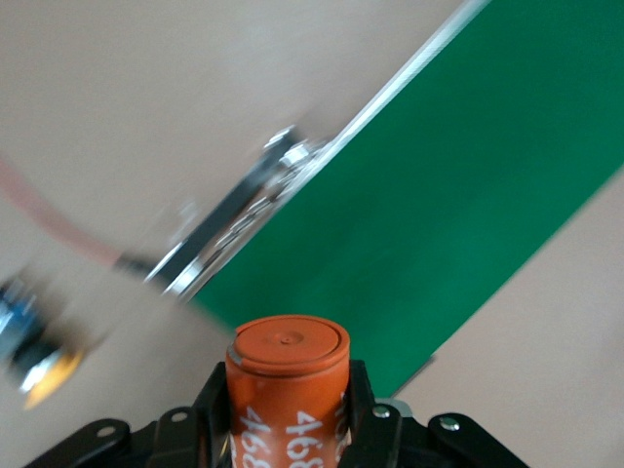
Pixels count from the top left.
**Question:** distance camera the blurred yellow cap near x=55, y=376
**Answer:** 26.6 cm

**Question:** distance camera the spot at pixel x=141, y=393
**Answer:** 31.1 cm

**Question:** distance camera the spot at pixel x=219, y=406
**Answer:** 13.3 cm

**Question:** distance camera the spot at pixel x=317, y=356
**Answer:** 12.3 cm

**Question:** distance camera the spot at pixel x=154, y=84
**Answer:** 25.7 cm

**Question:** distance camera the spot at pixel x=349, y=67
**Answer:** 27.5 cm

